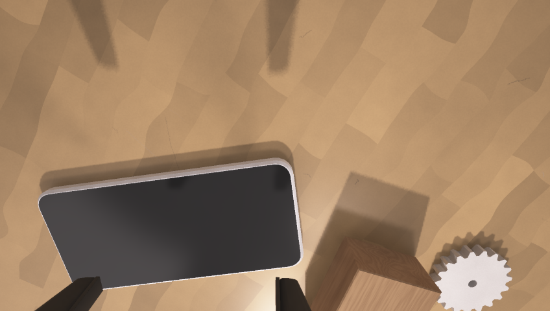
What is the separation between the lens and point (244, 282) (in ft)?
0.647

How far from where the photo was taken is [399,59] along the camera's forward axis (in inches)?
5.99

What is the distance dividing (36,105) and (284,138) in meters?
0.143

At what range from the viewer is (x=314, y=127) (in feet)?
0.536

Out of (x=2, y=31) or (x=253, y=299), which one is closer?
(x=2, y=31)

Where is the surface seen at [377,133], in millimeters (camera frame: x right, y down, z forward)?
(61, -13, 165)

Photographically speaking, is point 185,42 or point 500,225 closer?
point 185,42

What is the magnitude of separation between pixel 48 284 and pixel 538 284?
35.1 cm

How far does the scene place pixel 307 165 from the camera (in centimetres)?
17.1

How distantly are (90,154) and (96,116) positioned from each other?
0.025 m

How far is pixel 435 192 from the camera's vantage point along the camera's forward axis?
0.580ft

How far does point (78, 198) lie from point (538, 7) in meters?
0.277

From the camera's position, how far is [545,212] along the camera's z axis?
0.597 ft

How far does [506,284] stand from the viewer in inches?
7.86

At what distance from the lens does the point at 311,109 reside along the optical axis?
0.525 feet

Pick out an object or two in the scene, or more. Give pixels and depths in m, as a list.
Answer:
- gear (471, 278): 0.188 m
- phone (177, 223): 0.173 m

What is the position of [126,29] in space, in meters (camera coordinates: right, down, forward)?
(-0.079, -0.067, 0.146)
